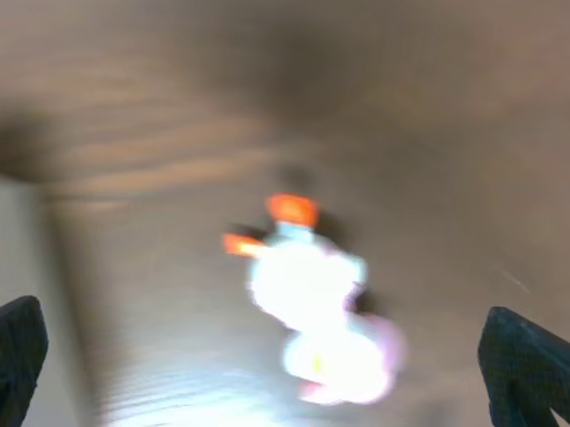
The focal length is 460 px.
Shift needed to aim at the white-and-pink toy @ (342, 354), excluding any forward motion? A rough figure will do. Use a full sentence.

The move is 48 millimeters to the right and 135 millimeters down.

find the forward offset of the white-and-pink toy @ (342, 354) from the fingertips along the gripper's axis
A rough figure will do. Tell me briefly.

125 millimeters in the pointing direction.

